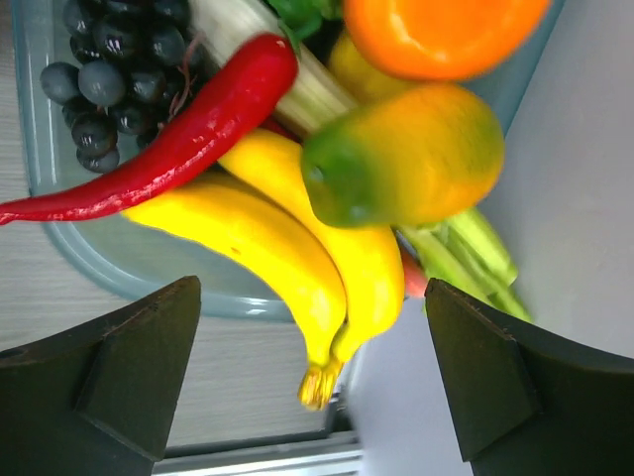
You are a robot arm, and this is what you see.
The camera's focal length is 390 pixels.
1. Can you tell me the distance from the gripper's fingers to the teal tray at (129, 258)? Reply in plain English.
About 128 millimetres straight-line.
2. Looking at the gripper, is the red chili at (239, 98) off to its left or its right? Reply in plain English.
I'm going with left.
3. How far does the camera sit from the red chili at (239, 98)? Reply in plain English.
The depth is 185 millimetres.
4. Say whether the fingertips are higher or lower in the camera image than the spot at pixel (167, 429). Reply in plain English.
The fingertips are higher in the camera image.
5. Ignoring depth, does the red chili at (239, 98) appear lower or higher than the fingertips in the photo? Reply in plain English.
The red chili at (239, 98) is higher in the photo.
